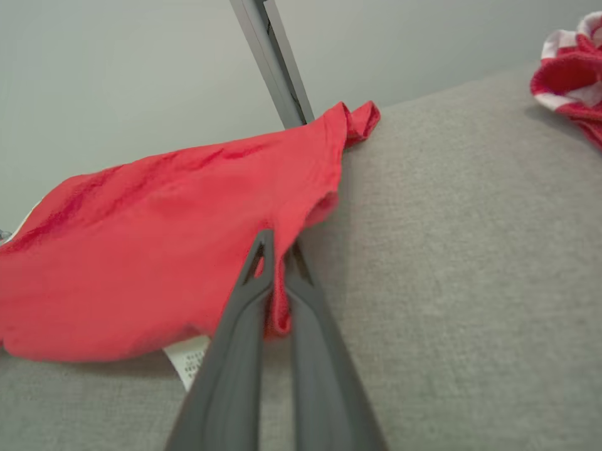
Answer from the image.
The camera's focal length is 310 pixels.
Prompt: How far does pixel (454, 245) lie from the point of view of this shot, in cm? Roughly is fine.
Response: approximately 15cm

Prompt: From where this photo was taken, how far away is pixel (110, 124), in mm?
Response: approximately 637mm

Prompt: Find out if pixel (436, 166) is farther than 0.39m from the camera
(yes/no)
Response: no

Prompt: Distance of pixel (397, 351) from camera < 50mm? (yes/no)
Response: no

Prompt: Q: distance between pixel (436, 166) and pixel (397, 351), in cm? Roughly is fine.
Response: approximately 13cm

